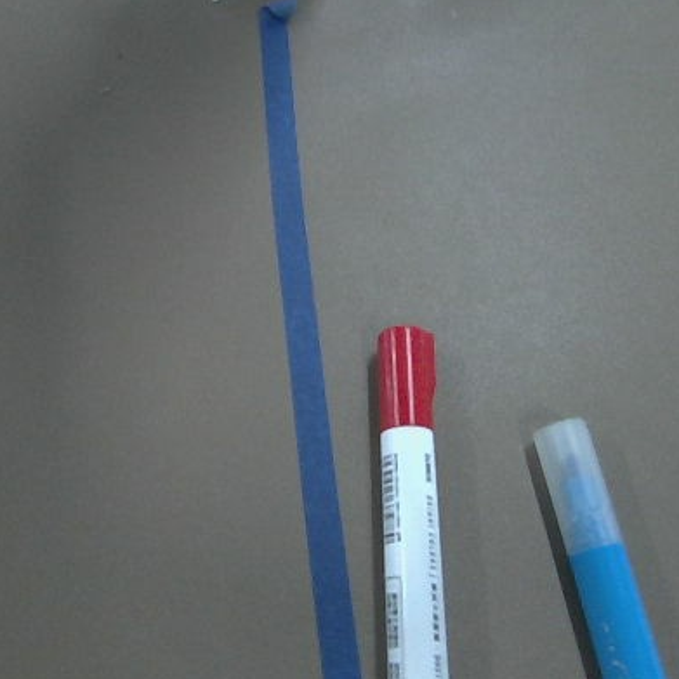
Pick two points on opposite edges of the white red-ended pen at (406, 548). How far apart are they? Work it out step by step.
Real span ~ 1.5 cm
Endpoints: (383, 550), (439, 547)
Span in the image = sqrt((439 - 383)**2 + (550 - 547)**2) = 56 px
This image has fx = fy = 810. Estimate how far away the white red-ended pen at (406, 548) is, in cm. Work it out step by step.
Depth = focal length * real span / span in the image = 810 * 1.5 / 56 = 21.7 cm
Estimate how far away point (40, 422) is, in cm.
23.8
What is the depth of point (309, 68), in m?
0.291
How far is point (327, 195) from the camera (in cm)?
27.0
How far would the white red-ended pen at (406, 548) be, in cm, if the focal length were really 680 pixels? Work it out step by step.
Depth = focal length * real span / span in the image = 680 * 1.5 / 56 = 18.2 cm
